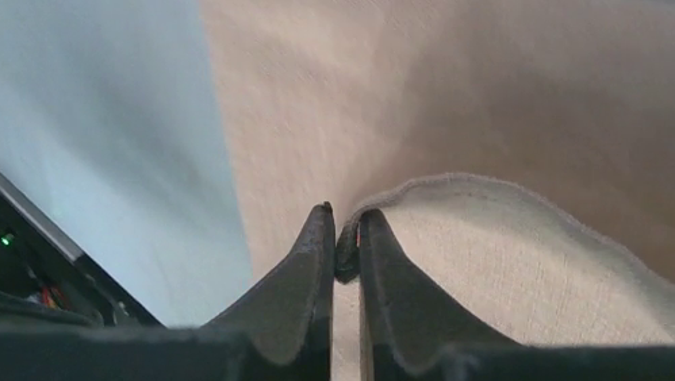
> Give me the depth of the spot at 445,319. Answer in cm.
Approximately 8.0 centimeters.
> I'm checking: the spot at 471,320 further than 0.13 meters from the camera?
no
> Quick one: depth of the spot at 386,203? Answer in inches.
Its depth is about 6.4 inches.
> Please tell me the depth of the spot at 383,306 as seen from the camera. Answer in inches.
3.3 inches or so.
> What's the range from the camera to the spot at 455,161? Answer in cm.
Roughly 15.2 centimeters.
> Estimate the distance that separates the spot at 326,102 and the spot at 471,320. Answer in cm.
Roughly 9.8 centimeters.
